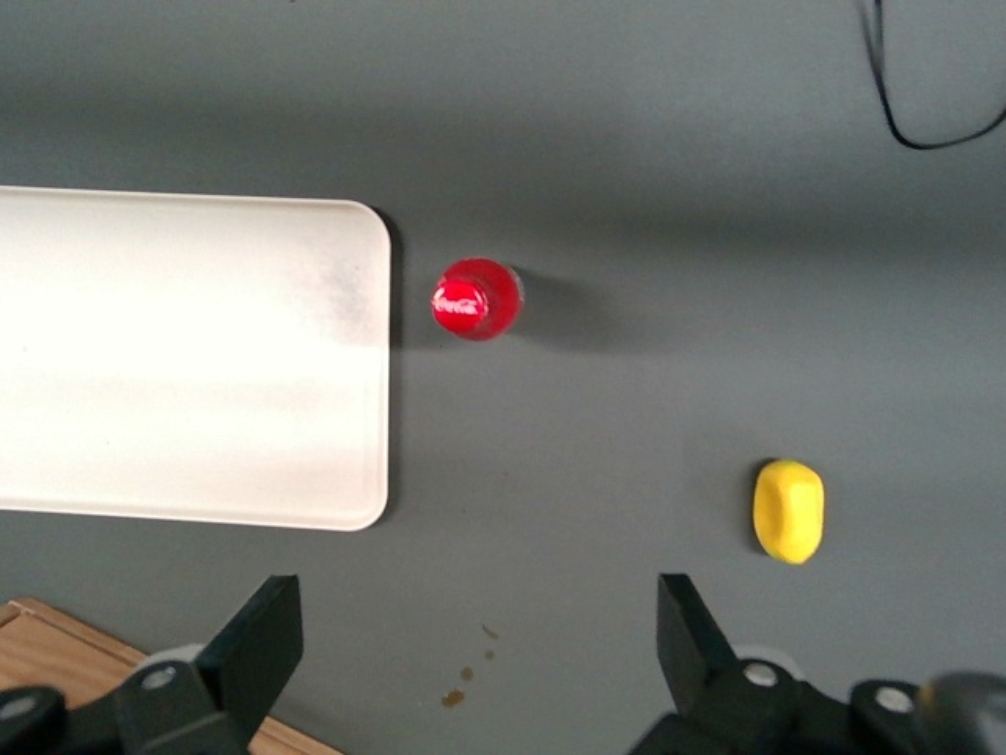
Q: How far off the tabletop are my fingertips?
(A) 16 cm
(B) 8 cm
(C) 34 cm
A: (C) 34 cm
